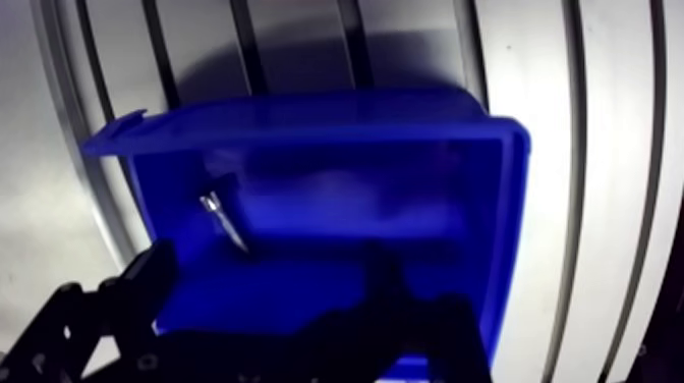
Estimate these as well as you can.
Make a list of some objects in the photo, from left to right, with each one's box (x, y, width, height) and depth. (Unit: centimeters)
blue plastic bin: [83, 90, 446, 268]; 20.3 cm
silver metal bolt: [136, 353, 23, 18]; 8.0 cm
silver metal bolt: [200, 192, 49, 62]; 19.8 cm

